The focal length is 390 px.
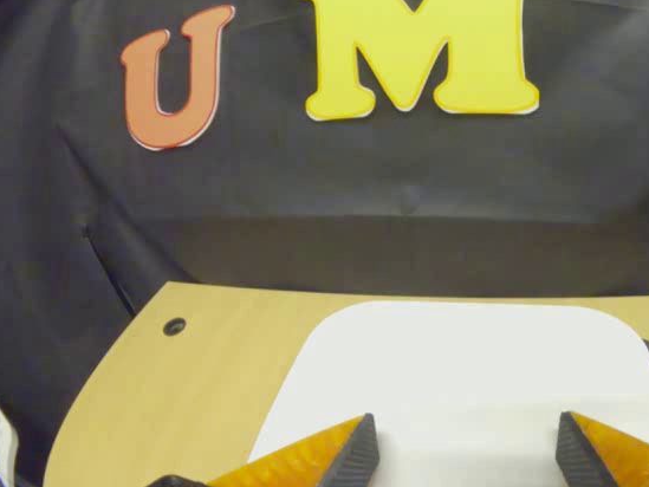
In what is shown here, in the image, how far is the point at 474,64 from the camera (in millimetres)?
443

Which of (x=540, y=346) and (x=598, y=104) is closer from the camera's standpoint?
(x=540, y=346)

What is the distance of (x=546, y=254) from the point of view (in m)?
0.538

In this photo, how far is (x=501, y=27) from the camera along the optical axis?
0.397 metres

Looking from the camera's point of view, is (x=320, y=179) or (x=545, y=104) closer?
(x=545, y=104)

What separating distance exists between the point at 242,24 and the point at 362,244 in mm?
508

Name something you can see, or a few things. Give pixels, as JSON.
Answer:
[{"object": "lid", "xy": [467, 394]}]

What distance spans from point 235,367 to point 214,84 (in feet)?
1.804

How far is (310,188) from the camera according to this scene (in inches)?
25.59

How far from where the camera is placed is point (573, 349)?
177 millimetres

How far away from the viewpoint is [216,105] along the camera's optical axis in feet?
2.088

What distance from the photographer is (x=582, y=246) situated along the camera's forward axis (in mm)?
502

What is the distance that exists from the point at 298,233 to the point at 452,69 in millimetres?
413

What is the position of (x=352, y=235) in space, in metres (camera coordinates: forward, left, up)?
(0.664, -0.050, 0.015)

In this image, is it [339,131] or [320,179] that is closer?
[339,131]

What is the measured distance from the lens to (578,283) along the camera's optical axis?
551mm

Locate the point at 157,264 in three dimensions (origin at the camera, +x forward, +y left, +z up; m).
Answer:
(0.935, 0.457, -0.051)

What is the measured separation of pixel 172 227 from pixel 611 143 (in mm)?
871
